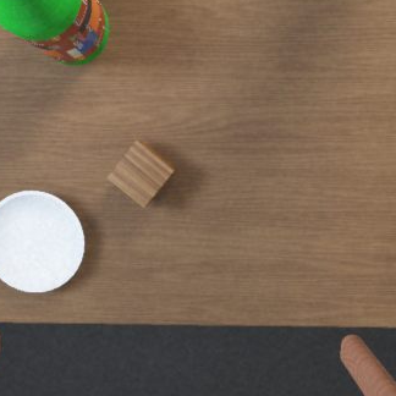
The estimated depth of the bowl at (33, 241) from the camera is forty-two centimetres.
From where the picture was taken, the surface at (16, 154) is about forty-two centimetres away.
Relative to the camera, the block at (142, 173) sits at a depth of thirty-eight centimetres.
Seen from the camera, of the surface at (170, 173) and the surface at (277, 374) the further one is the surface at (277, 374).
